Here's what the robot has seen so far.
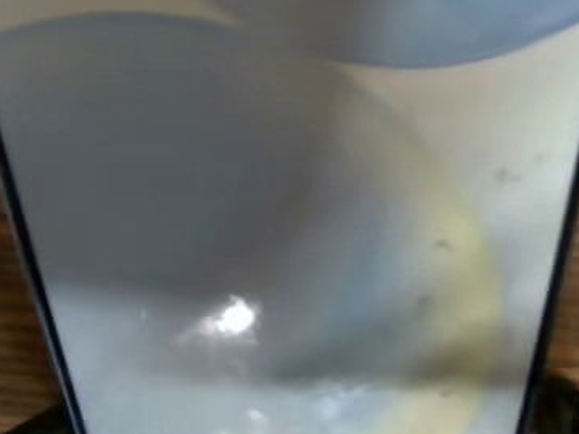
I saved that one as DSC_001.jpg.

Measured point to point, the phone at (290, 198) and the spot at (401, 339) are 3 centimetres apart.
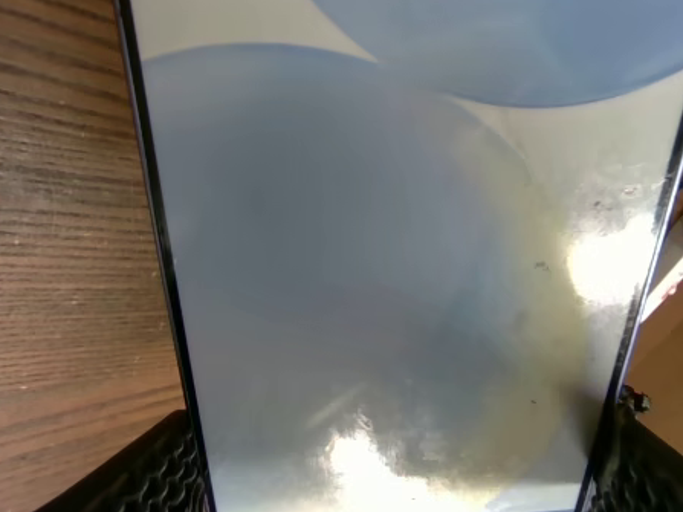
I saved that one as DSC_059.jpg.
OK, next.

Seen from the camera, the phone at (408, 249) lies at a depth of 7 centimetres.
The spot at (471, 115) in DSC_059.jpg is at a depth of 7 centimetres.
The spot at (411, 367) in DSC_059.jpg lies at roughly 8 centimetres from the camera.
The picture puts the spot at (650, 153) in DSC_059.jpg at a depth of 7 centimetres.
